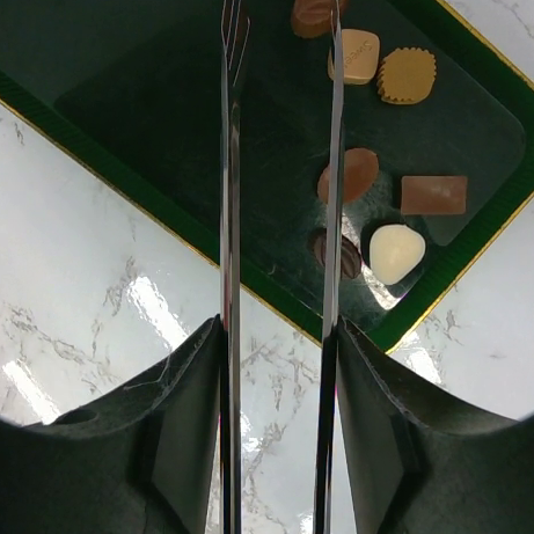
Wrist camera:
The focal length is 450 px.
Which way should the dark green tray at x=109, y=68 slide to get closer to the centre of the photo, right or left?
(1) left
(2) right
2
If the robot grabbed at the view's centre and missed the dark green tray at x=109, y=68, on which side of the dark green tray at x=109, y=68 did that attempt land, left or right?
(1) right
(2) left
1
